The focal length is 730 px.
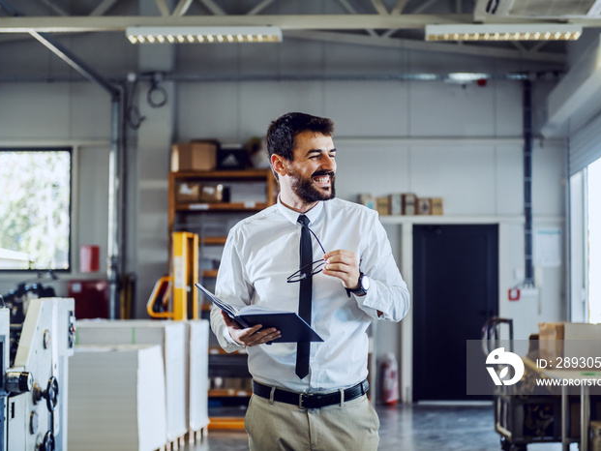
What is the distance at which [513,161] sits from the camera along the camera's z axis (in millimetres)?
8589

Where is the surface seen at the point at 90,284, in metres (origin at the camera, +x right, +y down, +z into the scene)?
(-2.44, 0.68, 8.56)

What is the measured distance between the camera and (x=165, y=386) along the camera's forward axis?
568cm

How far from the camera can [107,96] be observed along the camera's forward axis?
8879 millimetres

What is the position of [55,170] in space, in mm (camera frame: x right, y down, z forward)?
(-2934, -655, 8827)

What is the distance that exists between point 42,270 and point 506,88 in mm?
5681

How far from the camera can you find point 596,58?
18.9ft

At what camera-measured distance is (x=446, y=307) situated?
8.50 meters

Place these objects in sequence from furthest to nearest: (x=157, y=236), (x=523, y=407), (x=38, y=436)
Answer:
(x=157, y=236) → (x=523, y=407) → (x=38, y=436)

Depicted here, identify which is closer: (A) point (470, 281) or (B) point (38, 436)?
(B) point (38, 436)

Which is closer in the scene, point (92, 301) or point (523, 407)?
point (523, 407)

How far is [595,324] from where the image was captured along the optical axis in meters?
4.99

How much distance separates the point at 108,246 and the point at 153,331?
311 cm

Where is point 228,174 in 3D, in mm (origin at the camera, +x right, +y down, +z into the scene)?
(-786, -558, 8054)

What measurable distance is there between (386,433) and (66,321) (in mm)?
4104

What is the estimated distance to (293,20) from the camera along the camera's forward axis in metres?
5.84

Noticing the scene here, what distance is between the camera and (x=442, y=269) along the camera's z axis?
8.53 metres

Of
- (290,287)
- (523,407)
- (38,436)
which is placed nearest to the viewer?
(290,287)

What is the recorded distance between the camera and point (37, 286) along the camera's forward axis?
24.7 ft

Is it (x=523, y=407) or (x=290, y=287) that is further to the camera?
(x=523, y=407)

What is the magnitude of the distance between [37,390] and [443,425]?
5.02 m

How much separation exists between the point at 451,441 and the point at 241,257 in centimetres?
476

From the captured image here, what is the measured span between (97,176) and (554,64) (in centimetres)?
559
